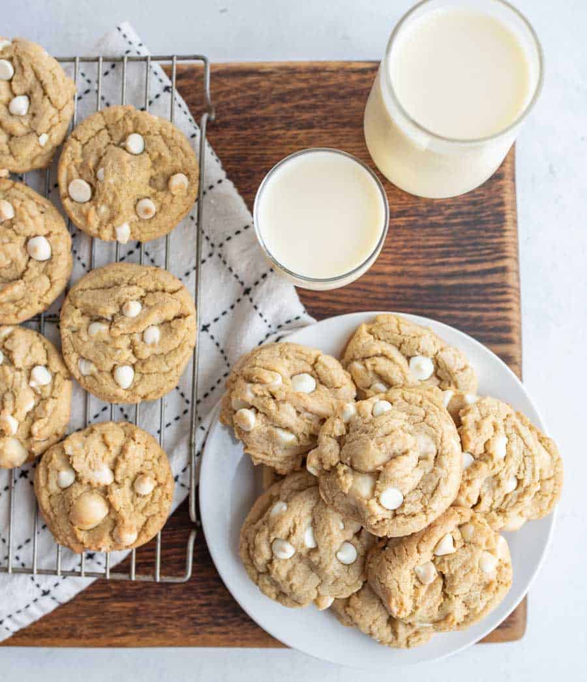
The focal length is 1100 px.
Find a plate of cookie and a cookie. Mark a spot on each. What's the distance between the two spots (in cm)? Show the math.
Plate of cookie: at (377, 489), depth ≈ 57.8 cm
Cookie: at (390, 460), depth ≈ 57.9 cm
Gap across the image ≈ 1.7 cm
Depth gap = 57.9 - 57.8 = 0.1 cm
Total distance = √(gap across the image² + depth gap²) = √(1.7² + 0.1²) = 1.7 cm
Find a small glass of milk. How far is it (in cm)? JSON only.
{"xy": [321, 218], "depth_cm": 64.0}
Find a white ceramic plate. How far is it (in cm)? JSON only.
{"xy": [312, 623], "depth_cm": 64.8}
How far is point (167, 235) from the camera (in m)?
0.672
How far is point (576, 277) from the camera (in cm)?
75.6
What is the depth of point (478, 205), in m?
0.688
